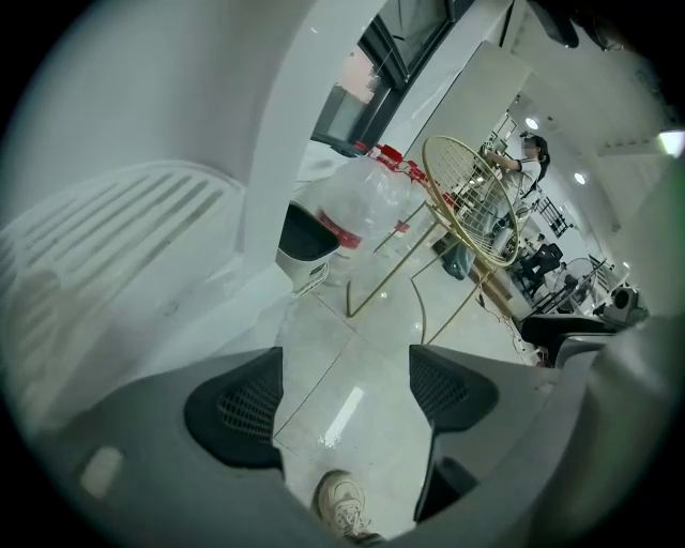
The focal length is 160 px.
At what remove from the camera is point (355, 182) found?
0.432 metres

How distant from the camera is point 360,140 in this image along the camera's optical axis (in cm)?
110.1

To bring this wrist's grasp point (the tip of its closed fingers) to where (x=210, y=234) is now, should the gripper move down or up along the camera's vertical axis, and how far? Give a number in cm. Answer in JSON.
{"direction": "up", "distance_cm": 6.6}

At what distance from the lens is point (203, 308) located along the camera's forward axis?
0.199 feet

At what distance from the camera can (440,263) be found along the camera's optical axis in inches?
57.96

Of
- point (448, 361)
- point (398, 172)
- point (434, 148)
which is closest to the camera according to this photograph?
point (448, 361)

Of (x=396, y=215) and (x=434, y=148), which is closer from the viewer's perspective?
(x=396, y=215)

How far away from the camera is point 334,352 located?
19.11 inches

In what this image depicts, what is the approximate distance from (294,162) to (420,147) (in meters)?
1.388

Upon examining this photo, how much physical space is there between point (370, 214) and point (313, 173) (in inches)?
10.67

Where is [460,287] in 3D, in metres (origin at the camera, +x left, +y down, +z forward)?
(-1.103, 0.150, 1.343)

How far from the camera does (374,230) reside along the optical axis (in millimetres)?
490

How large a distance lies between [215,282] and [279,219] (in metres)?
0.043

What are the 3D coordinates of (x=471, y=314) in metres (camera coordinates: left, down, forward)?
(-1.042, 0.350, 1.109)

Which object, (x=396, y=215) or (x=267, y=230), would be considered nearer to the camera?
(x=267, y=230)

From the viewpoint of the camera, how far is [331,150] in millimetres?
732

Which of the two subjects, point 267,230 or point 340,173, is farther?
point 340,173

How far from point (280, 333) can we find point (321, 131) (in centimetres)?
118.6

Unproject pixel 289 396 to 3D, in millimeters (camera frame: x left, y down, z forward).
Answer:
(143, 326, 348)

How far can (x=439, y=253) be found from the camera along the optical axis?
1.655 metres

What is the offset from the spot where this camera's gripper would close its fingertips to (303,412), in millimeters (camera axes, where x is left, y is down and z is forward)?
(114, 313, 225)

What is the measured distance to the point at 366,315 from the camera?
64.4 centimetres

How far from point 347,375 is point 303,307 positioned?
0.263 metres

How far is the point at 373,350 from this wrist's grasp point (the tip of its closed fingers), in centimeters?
50.6

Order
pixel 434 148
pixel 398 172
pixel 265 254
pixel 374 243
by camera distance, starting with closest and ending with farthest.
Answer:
pixel 265 254 → pixel 398 172 → pixel 374 243 → pixel 434 148

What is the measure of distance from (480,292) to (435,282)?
1003 millimetres

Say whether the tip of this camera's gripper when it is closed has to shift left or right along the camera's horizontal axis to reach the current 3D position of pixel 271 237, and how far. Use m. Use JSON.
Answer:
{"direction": "left", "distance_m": 0.047}
